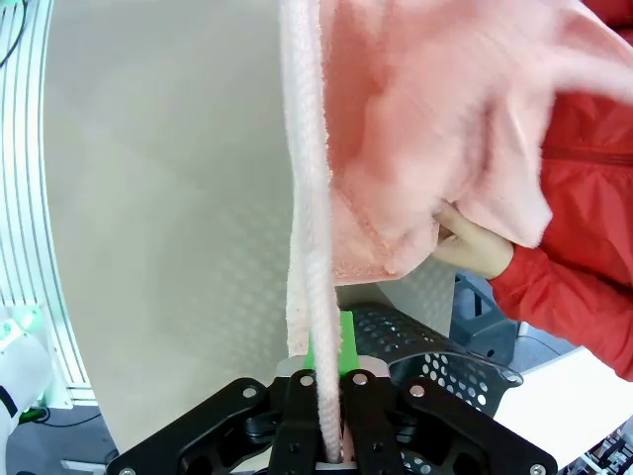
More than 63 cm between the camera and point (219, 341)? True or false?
False.

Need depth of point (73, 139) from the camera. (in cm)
Approximately 37.5 cm.

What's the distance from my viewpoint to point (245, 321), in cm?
Approximately 48.6 cm.

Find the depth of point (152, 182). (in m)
Approximately 0.415 m.

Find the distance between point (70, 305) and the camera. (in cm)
Approximately 42.0 cm.

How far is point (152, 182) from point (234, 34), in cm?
Approximately 21.7 cm.

